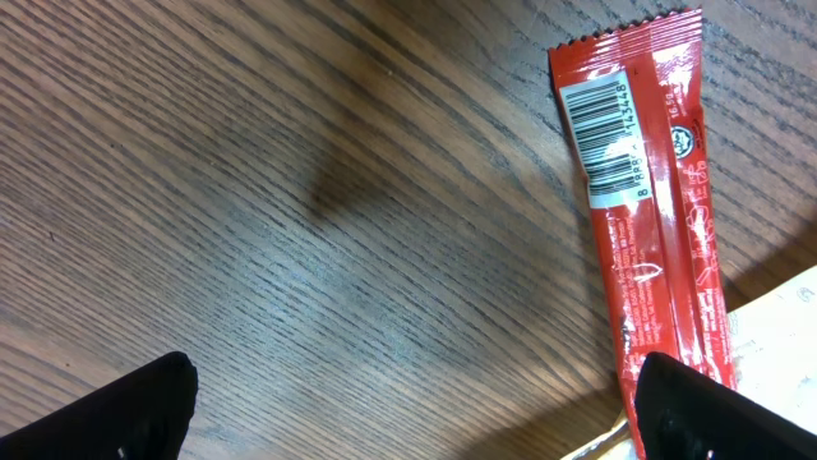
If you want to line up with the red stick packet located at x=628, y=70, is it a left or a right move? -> Right
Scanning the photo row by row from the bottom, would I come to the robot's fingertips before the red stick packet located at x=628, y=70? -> Yes
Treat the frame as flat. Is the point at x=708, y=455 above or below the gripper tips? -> Below
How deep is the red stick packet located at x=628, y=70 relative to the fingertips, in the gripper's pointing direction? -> 1.5 in
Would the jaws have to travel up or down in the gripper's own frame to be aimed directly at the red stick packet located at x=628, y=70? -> Up
